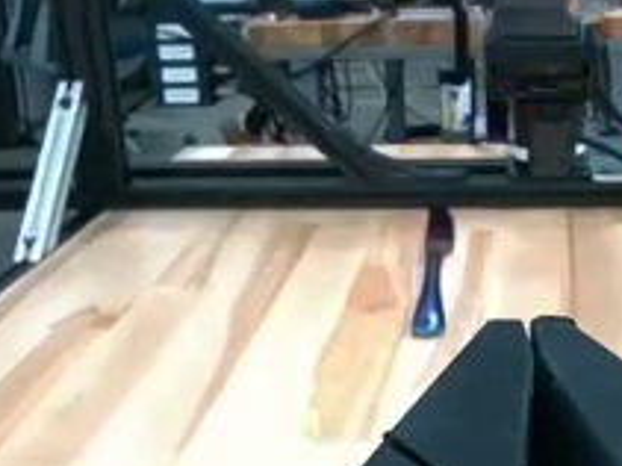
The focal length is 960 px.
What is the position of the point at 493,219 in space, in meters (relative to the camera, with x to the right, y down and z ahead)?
(0.140, -0.010, 0.717)

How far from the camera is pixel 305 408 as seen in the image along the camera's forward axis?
19.23 inches

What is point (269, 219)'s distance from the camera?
0.761m

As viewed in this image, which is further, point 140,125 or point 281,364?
point 140,125

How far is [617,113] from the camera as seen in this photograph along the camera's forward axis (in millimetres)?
778

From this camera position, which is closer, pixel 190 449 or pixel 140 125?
pixel 190 449

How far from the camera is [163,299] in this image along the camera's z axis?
636mm

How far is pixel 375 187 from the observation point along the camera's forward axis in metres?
0.775

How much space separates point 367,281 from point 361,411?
162 millimetres

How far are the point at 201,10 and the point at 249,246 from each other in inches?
7.83

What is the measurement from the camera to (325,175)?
31.84 inches

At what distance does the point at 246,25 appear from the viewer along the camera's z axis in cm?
177.6

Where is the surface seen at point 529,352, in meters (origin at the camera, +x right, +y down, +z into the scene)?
(0.022, 0.012, 0.093)

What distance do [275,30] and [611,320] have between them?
1.288 meters

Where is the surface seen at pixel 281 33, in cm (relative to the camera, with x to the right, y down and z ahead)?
(-4.7, -35.7, 174.0)

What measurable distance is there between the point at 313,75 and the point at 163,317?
47.17 inches

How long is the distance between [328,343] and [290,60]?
1260mm

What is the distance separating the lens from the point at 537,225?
69.6 centimetres

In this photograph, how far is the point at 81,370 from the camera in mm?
554

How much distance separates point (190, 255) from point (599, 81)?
342mm
